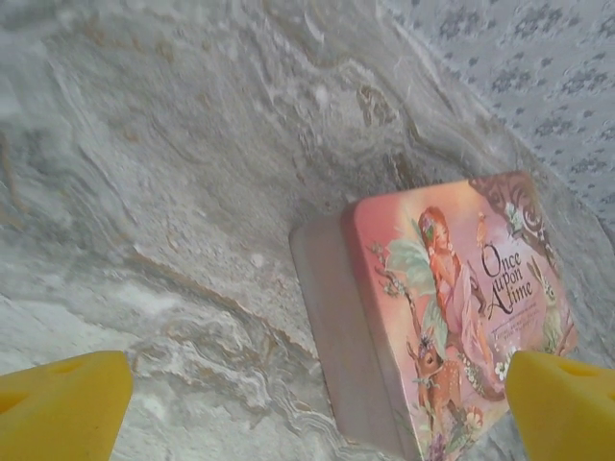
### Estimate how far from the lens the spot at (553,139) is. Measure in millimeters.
Approx. 568 mm.

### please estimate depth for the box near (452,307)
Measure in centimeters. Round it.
Approx. 26 cm.

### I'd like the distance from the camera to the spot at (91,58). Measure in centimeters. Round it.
Approx. 24 cm.

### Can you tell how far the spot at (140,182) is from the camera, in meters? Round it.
Approx. 0.24 m.

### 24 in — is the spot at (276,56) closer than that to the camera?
Yes.

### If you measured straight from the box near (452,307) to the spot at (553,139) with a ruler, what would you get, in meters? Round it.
Approx. 0.45 m.

